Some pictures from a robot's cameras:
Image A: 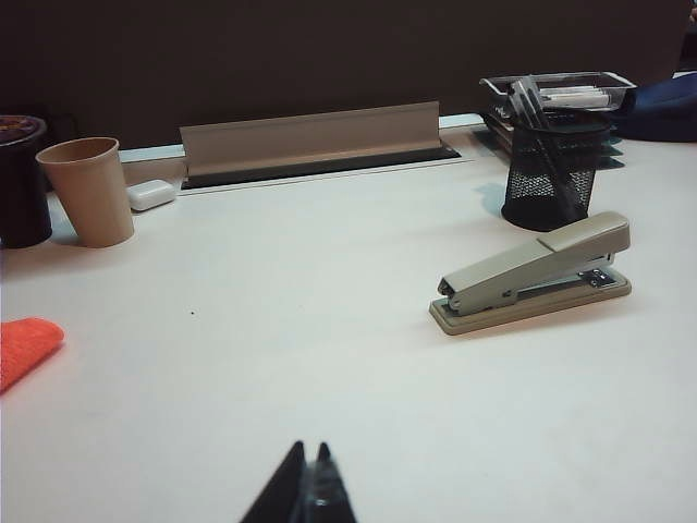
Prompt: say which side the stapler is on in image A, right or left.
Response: Right.

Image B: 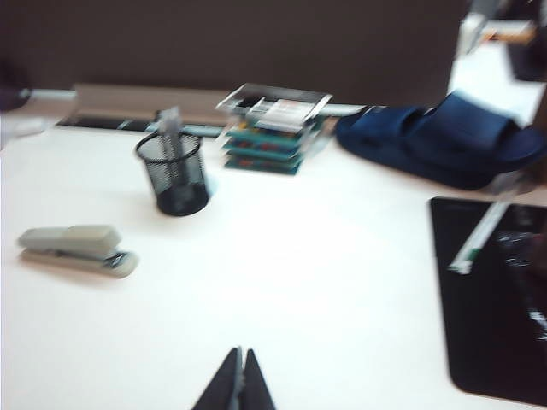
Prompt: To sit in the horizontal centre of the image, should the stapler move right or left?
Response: Right.

